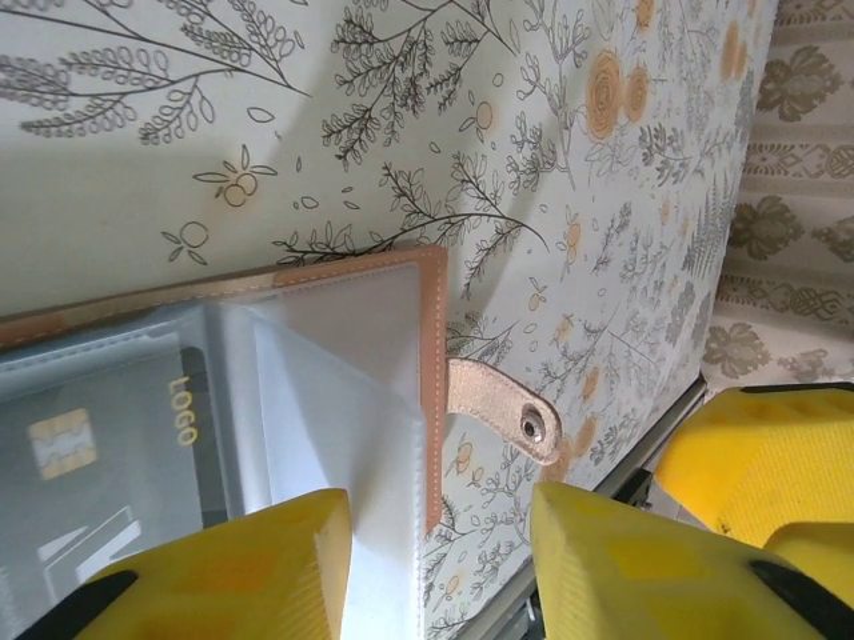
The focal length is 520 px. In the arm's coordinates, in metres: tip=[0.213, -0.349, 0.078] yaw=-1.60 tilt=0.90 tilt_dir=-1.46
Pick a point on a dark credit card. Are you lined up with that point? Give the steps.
Dark credit card: at (102, 446)
Spot straight below the gripper: (283, 428)
Error right in the image ≈ -0.035 m
Error up in the image ≈ 0.013 m (measured parallel to the ground, though from here the point appears below the landing spot)
Image right, in the arm's axes = (cos(yaw), sin(yaw)) = (cos(-1.60), sin(-1.60)) = (-0.029, -1.000)
Image up, in the arm's axes = (-sin(yaw), cos(yaw)) = (1.000, -0.029)
Move = error right × image right + error up × image up = -0.035 × (-0.029, -1.000) + 0.013 × (1.000, -0.029) = (0.014, 0.035) m
Target = tip + move = (0.213, -0.349) + (0.014, 0.035) = (0.227, -0.314) m
Length of the move = √(0.014² + 0.035²) = 0.038 m
Lined up (within 0.02 m)? 0.038 ≥ 0.02, so no
